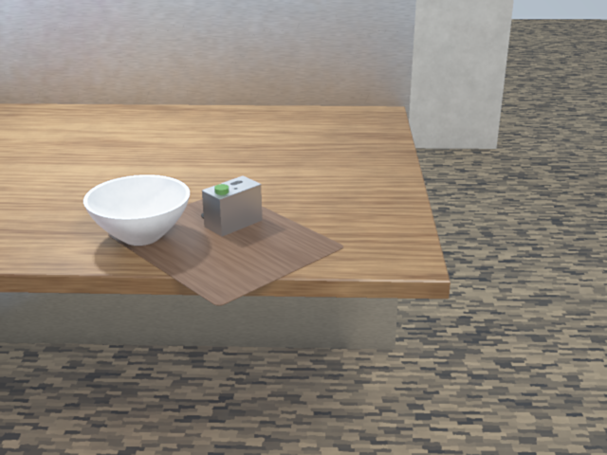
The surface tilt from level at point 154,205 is 51 degrees.
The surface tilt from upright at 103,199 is 28 degrees.
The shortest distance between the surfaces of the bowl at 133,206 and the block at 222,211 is 20 mm.
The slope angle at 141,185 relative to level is 68 degrees.
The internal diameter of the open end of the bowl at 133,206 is 139 mm.
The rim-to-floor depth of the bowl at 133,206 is 58 mm.
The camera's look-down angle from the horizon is 27 degrees.
